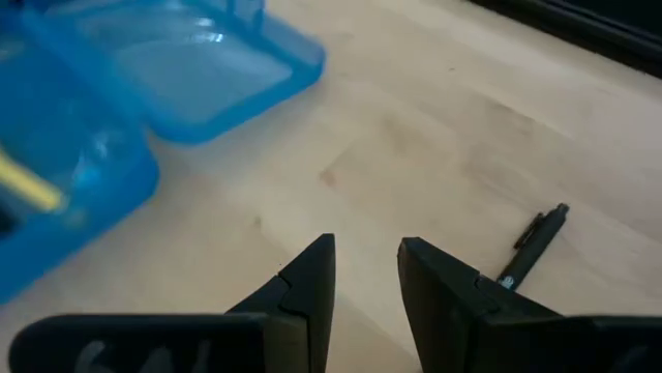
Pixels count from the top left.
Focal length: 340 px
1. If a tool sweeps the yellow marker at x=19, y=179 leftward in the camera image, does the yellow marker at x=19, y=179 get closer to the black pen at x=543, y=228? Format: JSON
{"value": "no"}
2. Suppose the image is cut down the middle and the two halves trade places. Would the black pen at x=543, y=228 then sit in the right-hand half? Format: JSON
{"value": "no"}
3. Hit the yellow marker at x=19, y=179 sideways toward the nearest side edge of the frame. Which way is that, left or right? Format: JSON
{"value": "left"}
